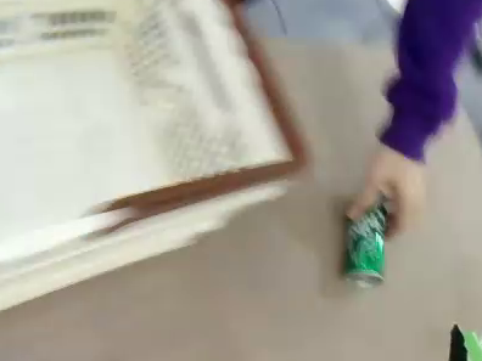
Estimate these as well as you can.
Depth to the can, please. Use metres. approximately 0.545 m
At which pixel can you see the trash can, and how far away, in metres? trash can not found
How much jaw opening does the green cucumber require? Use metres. not in view
